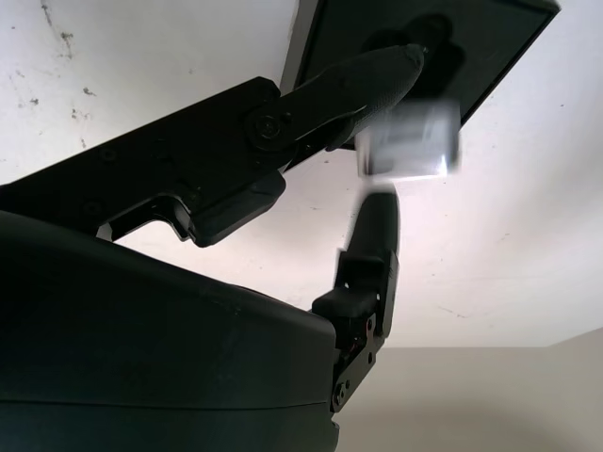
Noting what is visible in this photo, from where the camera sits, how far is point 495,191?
296 mm

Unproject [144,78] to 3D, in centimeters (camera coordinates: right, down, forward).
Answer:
(-8.5, -7.6, 18.9)

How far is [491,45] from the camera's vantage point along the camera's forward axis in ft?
0.47

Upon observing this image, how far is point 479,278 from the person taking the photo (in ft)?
1.47

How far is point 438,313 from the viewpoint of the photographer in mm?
548

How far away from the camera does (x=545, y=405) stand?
0.98m

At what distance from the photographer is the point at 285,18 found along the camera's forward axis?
0.17 m

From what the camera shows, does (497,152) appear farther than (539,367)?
No

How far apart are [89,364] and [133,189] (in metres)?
0.03

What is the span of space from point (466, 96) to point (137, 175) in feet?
0.49

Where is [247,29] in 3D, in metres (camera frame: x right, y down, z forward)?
(-0.029, -0.092, 0.171)

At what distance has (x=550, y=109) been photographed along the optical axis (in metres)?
0.23

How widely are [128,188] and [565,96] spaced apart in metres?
0.25

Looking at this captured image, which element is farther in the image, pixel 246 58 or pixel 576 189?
pixel 576 189

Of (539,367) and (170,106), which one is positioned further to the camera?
(539,367)

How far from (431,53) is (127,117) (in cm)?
16.4

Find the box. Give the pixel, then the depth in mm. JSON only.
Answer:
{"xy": [489, 39], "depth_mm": 142}

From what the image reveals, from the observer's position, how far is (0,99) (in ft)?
0.64
